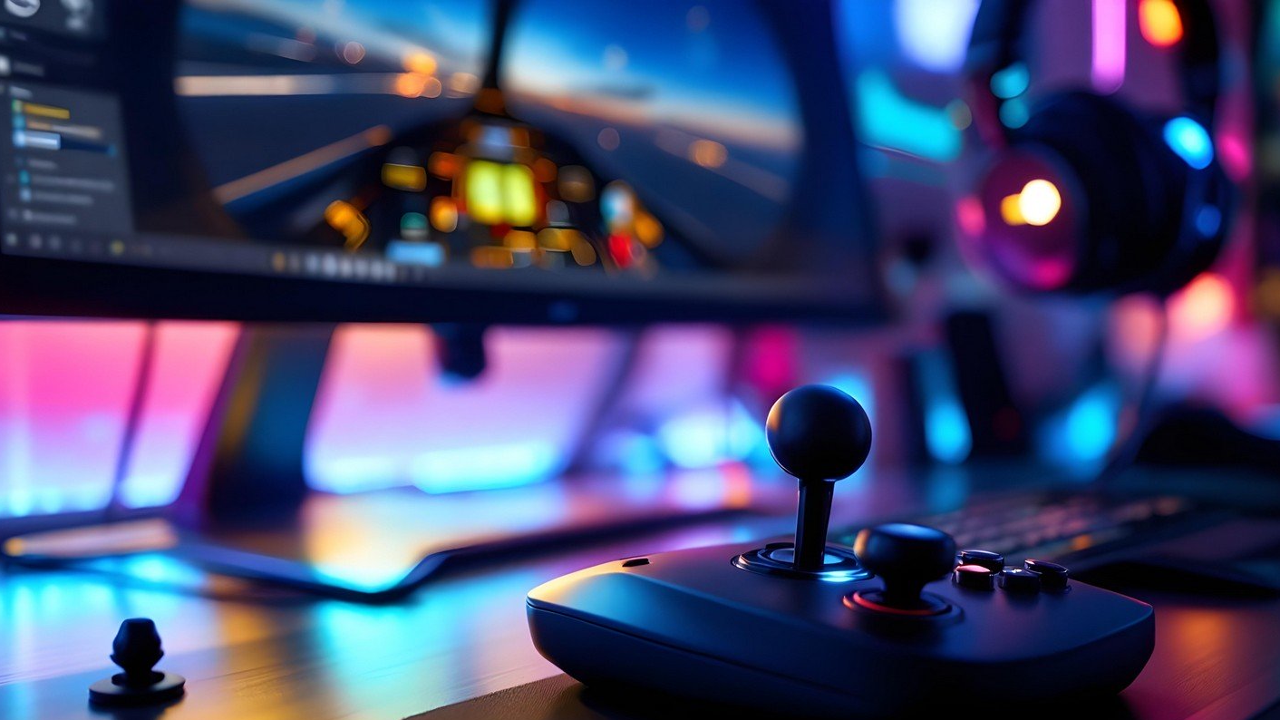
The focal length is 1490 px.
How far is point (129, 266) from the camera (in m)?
0.600
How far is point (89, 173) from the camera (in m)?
0.596
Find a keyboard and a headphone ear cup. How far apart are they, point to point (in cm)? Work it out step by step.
Keyboard: pixel (1060, 521), depth: about 65.3 cm
Headphone ear cup: pixel (1113, 188), depth: about 77.7 cm
Offset in the image plane: about 17.8 cm
Depth offset = 77.7 - 65.3 = 12.4 cm
Total distance = sqrt(offset in the image plane^2 + depth offset^2) = sqrt(17.8^2 + 12.4^2) = 21.7 cm
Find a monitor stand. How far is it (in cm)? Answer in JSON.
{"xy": [371, 527], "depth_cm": 71.7}
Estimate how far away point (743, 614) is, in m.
0.432
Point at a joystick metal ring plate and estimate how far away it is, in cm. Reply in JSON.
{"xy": [787, 569], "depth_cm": 47.0}
